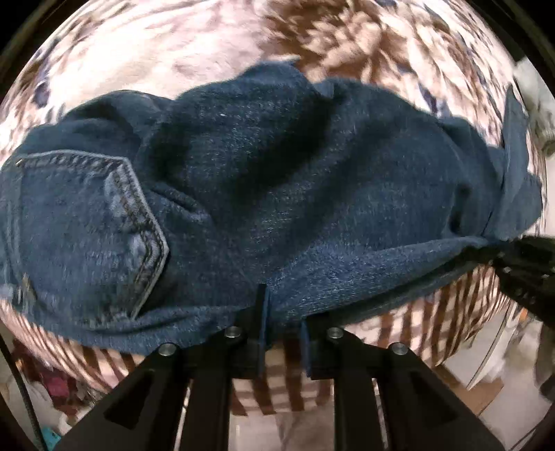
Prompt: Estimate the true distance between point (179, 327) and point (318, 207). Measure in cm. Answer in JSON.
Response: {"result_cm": 11.2}

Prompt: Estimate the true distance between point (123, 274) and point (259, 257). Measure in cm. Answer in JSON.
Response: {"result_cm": 8.6}

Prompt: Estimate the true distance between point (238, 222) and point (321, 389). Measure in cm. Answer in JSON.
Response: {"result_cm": 16.1}

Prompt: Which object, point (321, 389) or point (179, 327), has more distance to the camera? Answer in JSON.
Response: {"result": "point (321, 389)"}

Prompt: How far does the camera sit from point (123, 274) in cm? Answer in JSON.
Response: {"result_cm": 10.2}

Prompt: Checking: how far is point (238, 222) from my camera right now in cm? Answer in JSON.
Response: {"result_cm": 12.0}

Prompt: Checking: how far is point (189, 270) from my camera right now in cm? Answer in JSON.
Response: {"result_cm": 11.5}

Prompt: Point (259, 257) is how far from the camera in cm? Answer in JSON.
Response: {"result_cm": 12.2}

